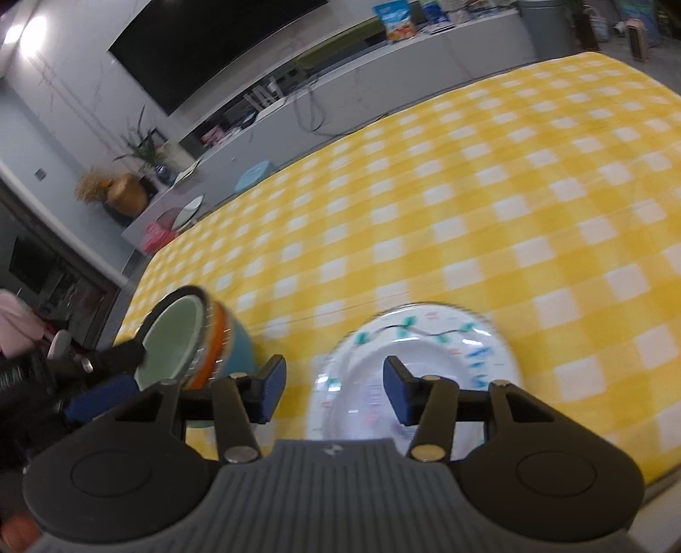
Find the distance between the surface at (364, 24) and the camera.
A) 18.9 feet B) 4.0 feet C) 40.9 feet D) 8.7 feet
B) 4.0 feet
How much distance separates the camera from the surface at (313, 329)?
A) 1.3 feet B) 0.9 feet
B) 0.9 feet
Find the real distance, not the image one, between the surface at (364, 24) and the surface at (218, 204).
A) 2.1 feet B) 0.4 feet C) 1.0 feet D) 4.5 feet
D) 4.5 feet
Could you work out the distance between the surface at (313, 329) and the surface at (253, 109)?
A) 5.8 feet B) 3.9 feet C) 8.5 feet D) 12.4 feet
A) 5.8 feet
